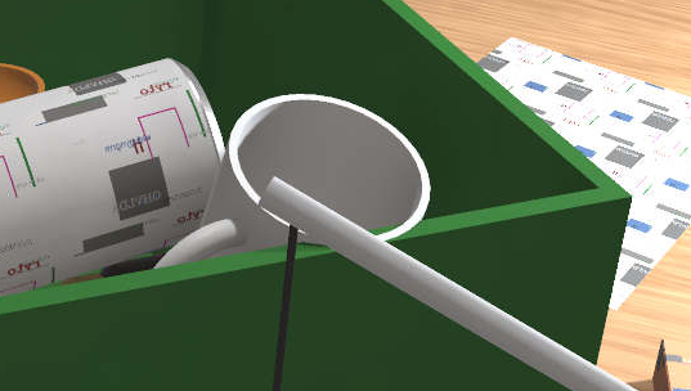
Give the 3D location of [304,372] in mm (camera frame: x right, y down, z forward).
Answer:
(-14, 62, 597)

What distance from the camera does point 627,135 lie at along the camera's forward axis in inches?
45.53

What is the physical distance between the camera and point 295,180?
65.5 centimetres

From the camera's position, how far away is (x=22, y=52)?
90.8 centimetres

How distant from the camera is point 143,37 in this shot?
93.8 centimetres

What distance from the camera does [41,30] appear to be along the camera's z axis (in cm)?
90.7

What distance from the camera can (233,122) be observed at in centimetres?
93.5

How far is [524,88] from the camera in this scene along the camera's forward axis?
1204mm

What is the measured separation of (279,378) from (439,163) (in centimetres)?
30.8

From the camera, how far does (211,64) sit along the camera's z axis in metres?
0.950

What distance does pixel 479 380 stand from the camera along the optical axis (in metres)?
0.641

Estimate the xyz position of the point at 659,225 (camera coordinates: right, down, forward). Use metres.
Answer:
(0.196, 0.019, 1.055)

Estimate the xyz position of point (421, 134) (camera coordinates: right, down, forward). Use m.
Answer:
(0.033, -0.027, 0.748)

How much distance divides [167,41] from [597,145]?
334mm
